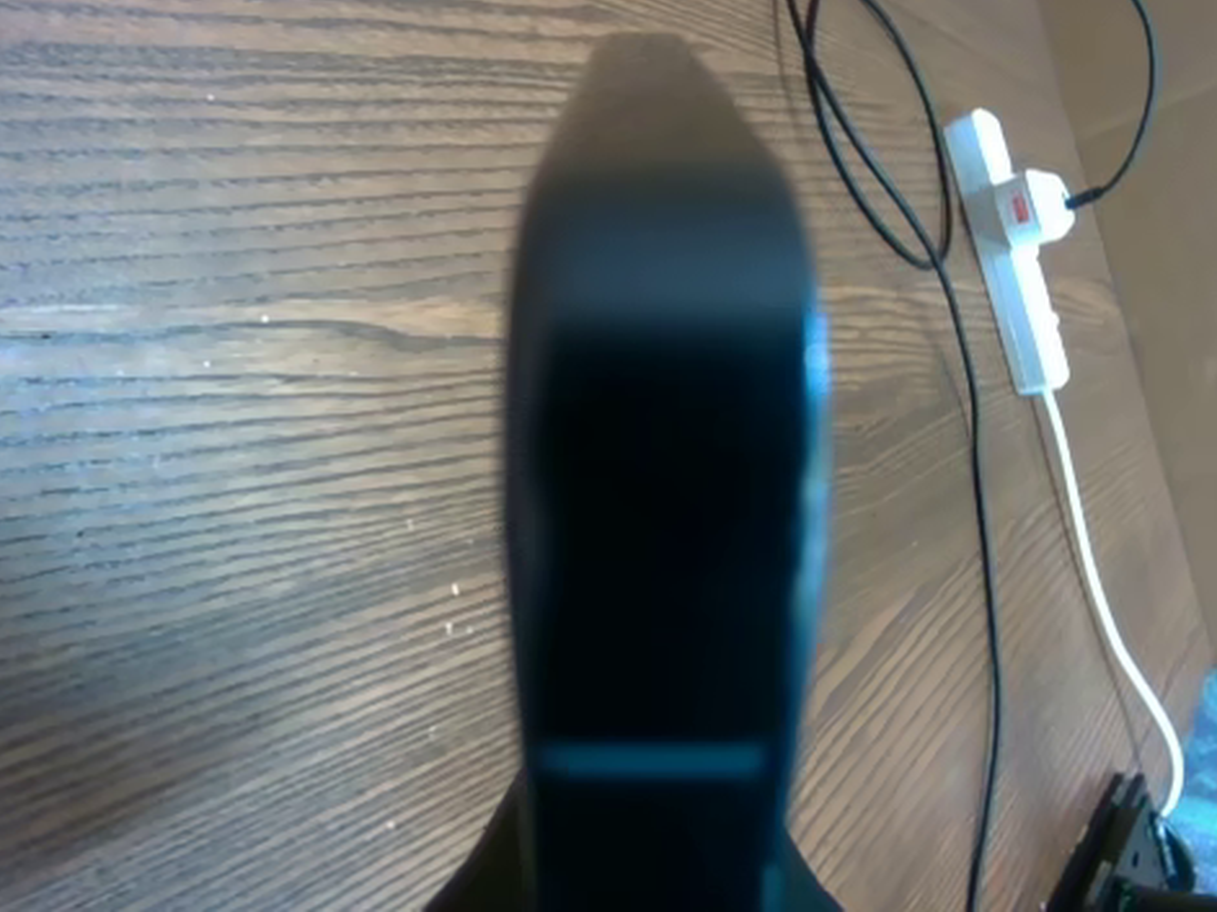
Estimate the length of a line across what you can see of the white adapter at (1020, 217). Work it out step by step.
Real size ≈ 20.2 cm
Edges: (992, 113), (1065, 380)
Apparent size = sqrt((1065 - 992)^2 + (380 - 113)^2) = 277 px
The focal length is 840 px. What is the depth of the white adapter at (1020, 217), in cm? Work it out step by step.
Distance = focal length * real size / apparent size = 840 * 20.2 / 277 = 61.3 cm
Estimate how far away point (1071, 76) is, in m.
0.882
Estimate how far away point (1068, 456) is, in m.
0.642
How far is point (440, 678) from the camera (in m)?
0.227
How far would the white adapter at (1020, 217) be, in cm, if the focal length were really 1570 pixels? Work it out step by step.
Distance = focal length * real size / apparent size = 1570 * 20.2 / 277 = 114.5 cm
